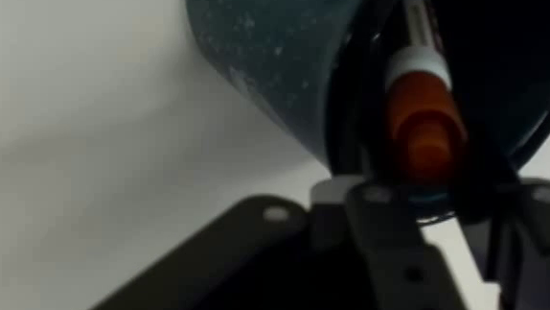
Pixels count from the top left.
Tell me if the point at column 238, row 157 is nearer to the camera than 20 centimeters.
no
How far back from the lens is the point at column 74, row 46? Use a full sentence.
The point at column 74, row 46 lies at roughly 21.8 centimeters from the camera.
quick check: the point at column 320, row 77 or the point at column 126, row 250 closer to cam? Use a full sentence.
Comparing the point at column 320, row 77 and the point at column 126, row 250, the smaller distance from the camera belongs to the point at column 320, row 77.
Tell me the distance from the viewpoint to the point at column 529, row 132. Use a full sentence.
The distance between the camera and the point at column 529, row 132 comes out to 20.8 centimeters.
